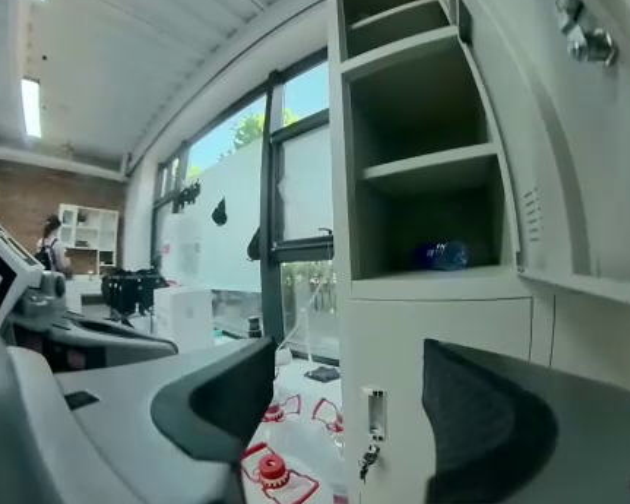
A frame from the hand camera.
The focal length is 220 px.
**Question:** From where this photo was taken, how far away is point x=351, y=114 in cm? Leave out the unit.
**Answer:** 38.6

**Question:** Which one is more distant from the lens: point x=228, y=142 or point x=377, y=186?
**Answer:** point x=228, y=142

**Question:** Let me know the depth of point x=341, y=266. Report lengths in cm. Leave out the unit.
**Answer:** 36.3

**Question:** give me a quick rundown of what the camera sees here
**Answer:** It's an indoor room with tall windows along one side and a brick wall at the far end, where a person is standing. A pale metal cabinet with open shelves and a closed lower door is on the right, and clear containers with red caps and handles sit on the floor. Dark gripper jaws reach in from the bottom of the view.

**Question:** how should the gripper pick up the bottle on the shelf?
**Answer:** Reach in level, close gently around the middle of the bottle so it doesn't get crushed, and pull it straight out clear of the shelf edges.

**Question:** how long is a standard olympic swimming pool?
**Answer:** An Olympic swimming pool is 50 meters long.

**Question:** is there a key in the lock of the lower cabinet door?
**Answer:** Yes, keys are hanging from the lock on that door.

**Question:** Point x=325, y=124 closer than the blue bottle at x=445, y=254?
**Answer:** no

